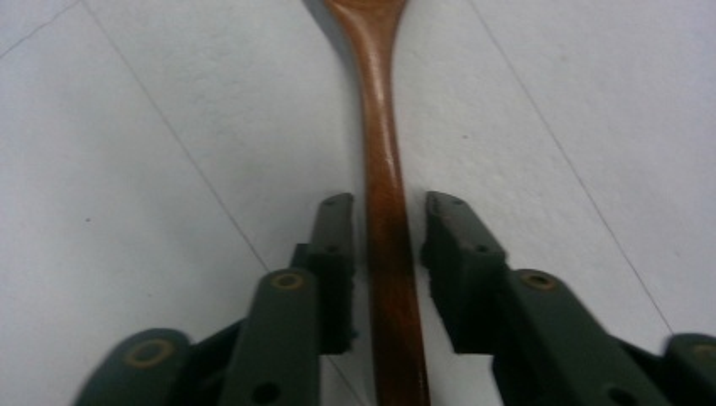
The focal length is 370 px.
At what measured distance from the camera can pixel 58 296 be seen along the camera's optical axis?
0.12 m

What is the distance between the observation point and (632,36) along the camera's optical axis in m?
0.11

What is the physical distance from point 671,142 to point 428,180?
73 mm

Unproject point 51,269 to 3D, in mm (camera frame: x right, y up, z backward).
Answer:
(-96, -21, -115)

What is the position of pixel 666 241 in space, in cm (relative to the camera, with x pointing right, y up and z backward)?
(9.5, -1.2, -11.2)

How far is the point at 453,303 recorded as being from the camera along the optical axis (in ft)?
0.25

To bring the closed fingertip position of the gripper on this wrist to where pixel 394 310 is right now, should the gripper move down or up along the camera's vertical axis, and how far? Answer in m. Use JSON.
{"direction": "down", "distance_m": 0.020}

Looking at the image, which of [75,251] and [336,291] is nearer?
[336,291]

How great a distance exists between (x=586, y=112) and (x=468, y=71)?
0.04 meters

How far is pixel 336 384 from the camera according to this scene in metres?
0.12

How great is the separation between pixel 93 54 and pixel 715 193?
19.0 cm

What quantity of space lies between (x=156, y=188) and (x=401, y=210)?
2.96 inches

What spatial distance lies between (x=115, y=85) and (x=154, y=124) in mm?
16

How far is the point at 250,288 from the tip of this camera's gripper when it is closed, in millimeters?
47

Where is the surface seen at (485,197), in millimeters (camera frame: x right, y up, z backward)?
(39, 2, -111)

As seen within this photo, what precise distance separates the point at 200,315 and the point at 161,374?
0.227 ft

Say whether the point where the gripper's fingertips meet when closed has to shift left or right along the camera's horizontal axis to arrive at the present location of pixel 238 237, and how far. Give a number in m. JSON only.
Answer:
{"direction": "left", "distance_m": 0.045}

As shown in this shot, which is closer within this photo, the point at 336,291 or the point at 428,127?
the point at 336,291

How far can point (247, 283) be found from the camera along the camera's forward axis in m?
0.11

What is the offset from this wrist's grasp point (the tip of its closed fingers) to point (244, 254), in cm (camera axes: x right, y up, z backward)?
(-4.4, -1.0, -0.1)

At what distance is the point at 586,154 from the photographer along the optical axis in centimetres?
11.0

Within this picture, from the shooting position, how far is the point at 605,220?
112 mm

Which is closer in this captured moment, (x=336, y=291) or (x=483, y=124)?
(x=336, y=291)

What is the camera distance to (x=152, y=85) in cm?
10.8

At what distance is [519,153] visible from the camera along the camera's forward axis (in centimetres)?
11.0
